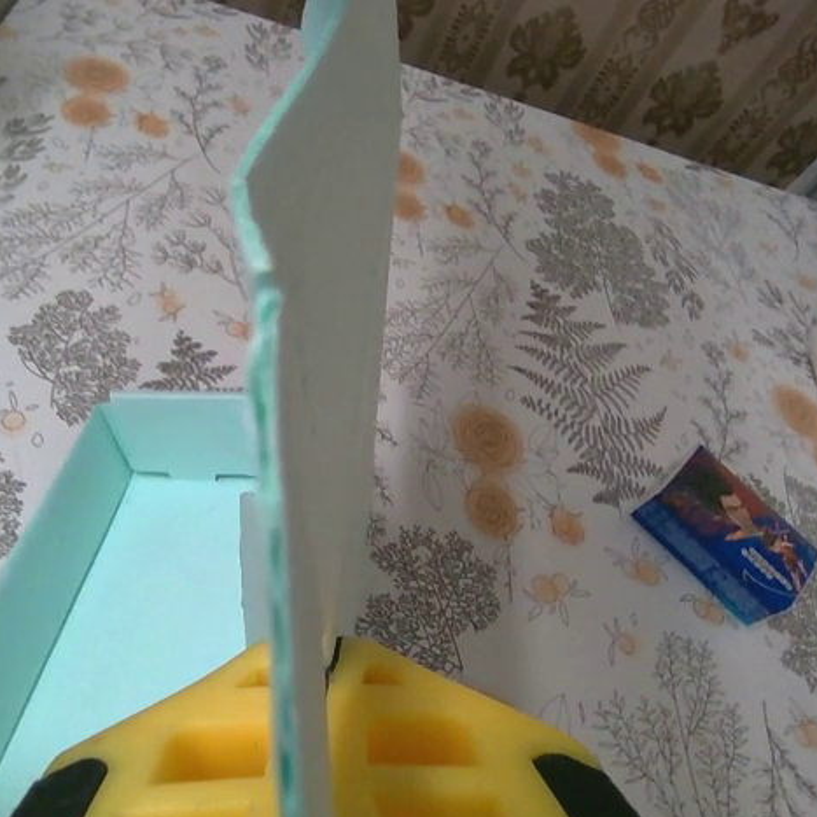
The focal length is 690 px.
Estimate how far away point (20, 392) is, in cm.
29.1
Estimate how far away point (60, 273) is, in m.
0.333
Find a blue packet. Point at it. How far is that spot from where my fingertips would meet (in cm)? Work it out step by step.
Where the fingertips would meet: at (318, 679), depth ≈ 9.3 cm
Blue packet: at (725, 534), depth ≈ 31.7 cm
Forward = object depth − fingertip depth = 31.7 − 9.3 = 22.4 cm
Right of the fingertips ≈ 19.3 cm
Down from the fingertips ≈ 1.8 cm
Total distance = √(forward² + right² + down²) = √(22.4² + 19.3² + 1.8²) = 29.6 cm
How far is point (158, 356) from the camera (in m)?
0.322
